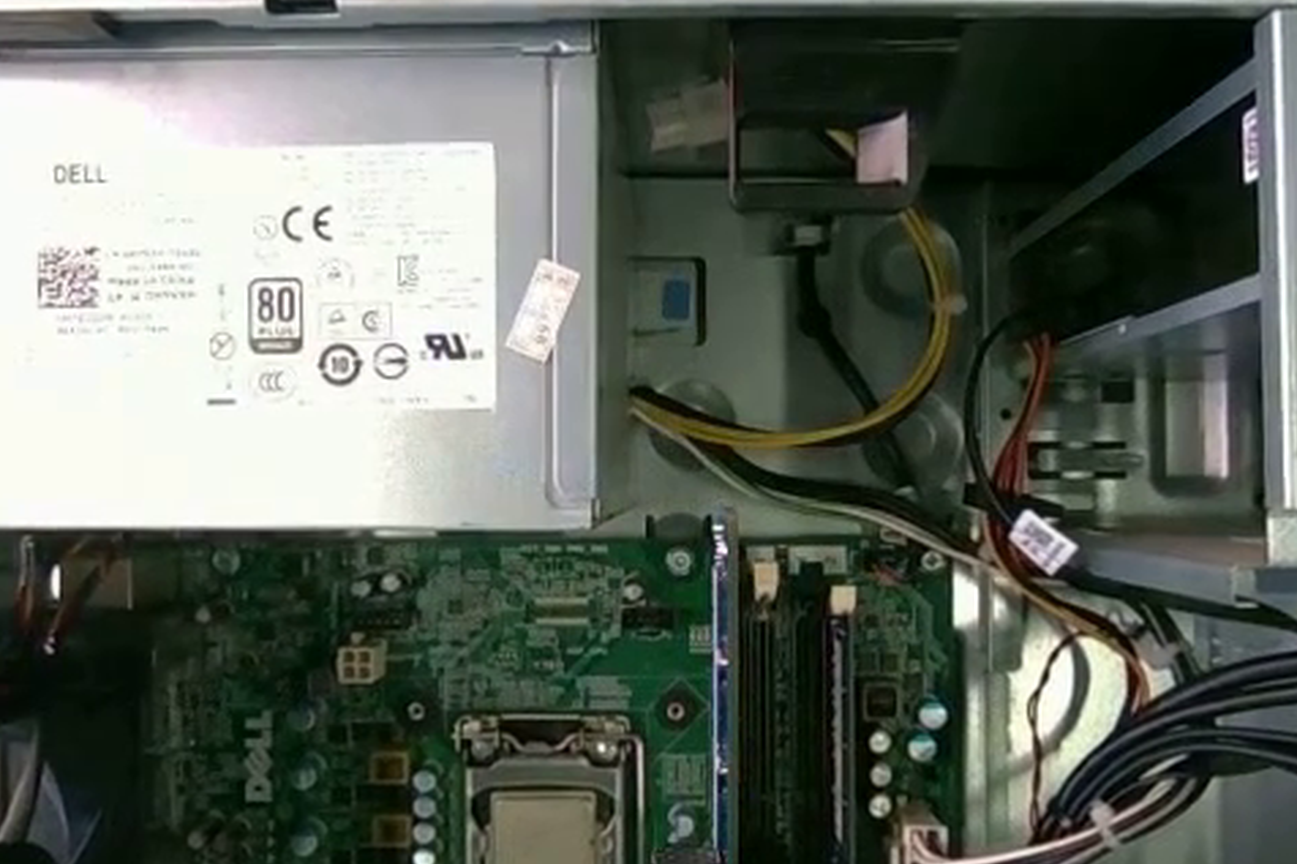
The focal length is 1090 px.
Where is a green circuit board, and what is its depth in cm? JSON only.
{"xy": [429, 753], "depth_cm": 31.0}
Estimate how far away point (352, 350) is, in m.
0.172
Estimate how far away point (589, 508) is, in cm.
17.1
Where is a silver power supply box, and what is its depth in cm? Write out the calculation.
Location: (241, 279)
Edge pixels: (200, 44), (200, 527)
Size in the image = 527 - 44 = 483 px
Physical size: about 7.7 cm
Depth = focal length * physical size / size in the image = 1090 * 7.7 / 483 = 17.4 cm
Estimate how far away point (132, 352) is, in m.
0.173
